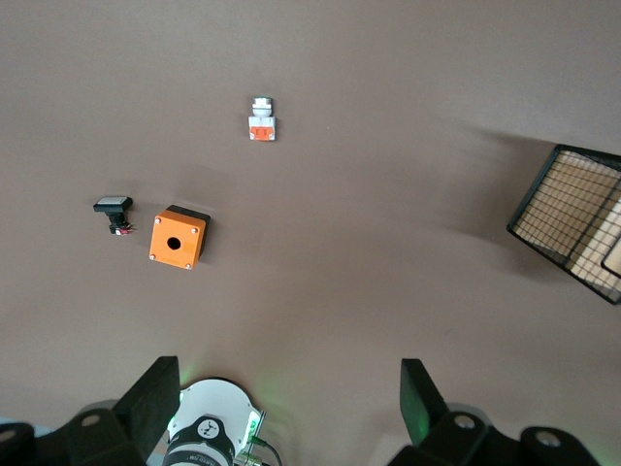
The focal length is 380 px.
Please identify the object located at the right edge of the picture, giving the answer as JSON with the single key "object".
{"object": "basket"}

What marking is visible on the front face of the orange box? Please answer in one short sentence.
There is a round black spot on the front face of the orange box.

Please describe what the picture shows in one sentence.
The picture shows a plain greyish-brown surface holding several small items, including an orange and black box, a small white and orange object and a dark-framed basket, with black gripper fingers and part of a white robotic device visible at the bottom.

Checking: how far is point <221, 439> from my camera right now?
667 millimeters.

